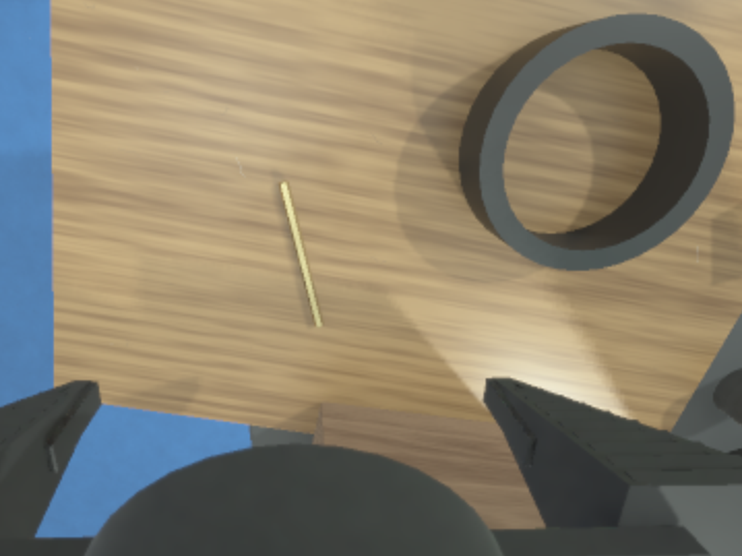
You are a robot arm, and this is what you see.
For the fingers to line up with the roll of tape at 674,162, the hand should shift 155 mm right.
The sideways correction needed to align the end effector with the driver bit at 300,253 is 3 mm right.
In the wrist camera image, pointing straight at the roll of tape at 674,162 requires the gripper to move up.
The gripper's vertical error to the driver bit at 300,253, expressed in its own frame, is 10 mm up.
